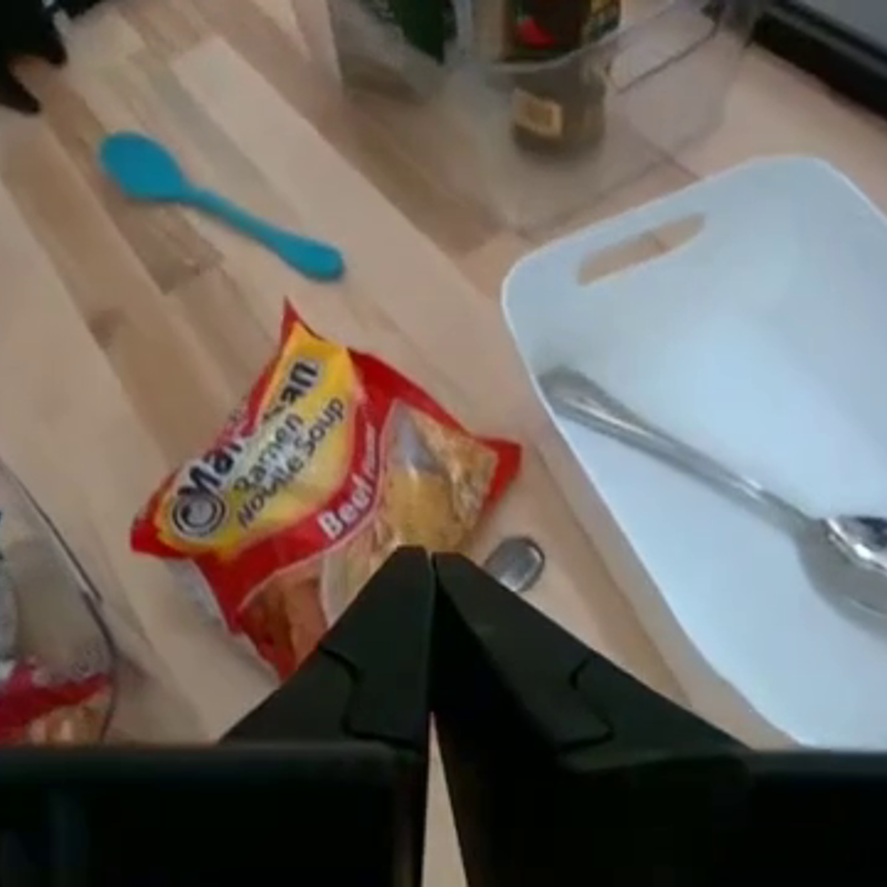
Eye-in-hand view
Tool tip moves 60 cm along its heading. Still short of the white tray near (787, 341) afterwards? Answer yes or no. No.
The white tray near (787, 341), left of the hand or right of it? Right.
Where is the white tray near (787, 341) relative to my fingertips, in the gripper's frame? Right 17.7 cm; down 2.3 cm; forward 25.0 cm.
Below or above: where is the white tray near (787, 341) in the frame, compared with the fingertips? Above.
